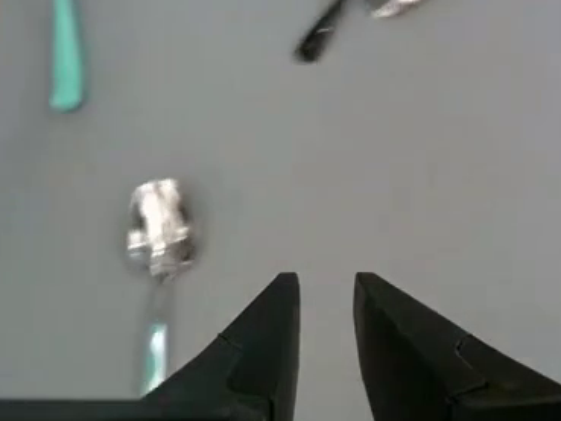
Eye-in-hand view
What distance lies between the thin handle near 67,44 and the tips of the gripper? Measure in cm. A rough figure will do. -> 34 cm
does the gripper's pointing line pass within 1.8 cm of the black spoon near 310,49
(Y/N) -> N
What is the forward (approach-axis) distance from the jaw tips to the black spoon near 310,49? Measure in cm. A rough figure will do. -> 25 cm
